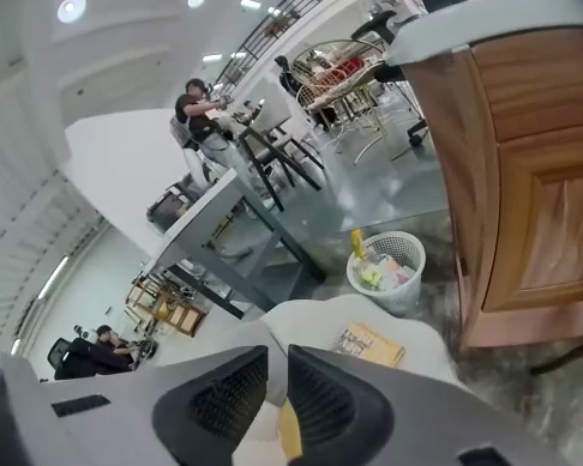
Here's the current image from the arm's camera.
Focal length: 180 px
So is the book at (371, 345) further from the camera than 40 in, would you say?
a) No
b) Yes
a
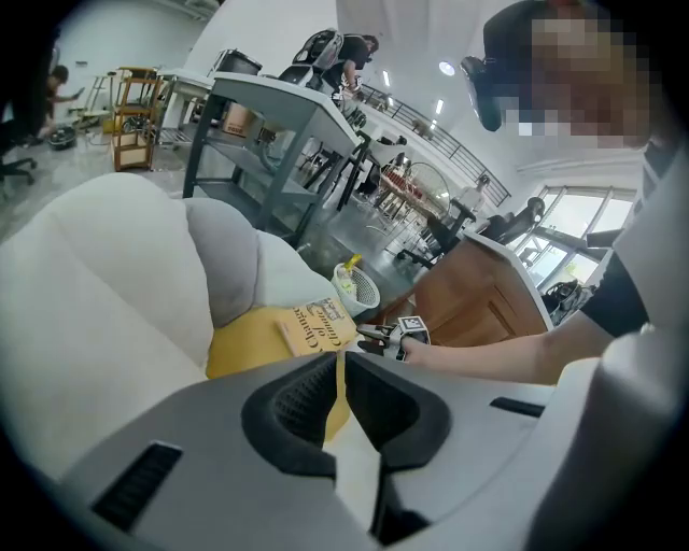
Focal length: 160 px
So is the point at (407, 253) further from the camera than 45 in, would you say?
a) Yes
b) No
a
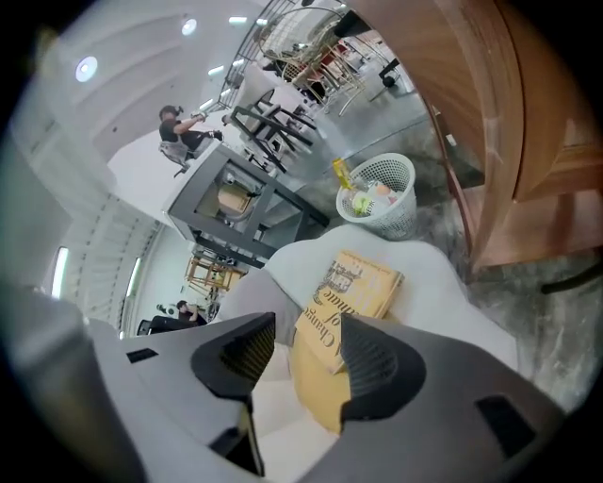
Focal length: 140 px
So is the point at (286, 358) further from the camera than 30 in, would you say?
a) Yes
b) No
b
